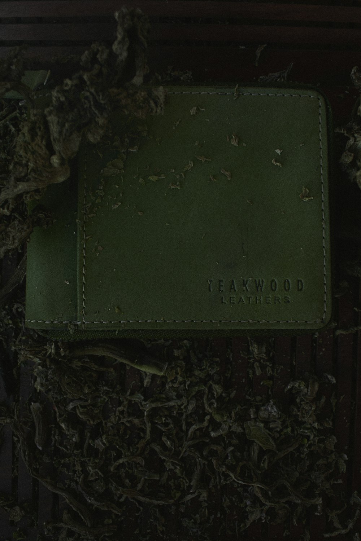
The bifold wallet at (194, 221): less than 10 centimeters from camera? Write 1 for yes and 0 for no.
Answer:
0
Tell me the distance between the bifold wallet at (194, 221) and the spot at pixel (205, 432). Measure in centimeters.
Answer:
Roughly 9.0 centimeters.
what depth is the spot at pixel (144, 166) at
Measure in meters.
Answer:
Roughly 0.217 meters.
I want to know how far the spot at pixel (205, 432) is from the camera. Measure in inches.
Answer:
Roughly 9.6 inches.
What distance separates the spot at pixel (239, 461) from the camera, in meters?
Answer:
Roughly 0.241 meters.
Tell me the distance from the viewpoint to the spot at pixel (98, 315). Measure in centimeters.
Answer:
Roughly 21.6 centimeters.
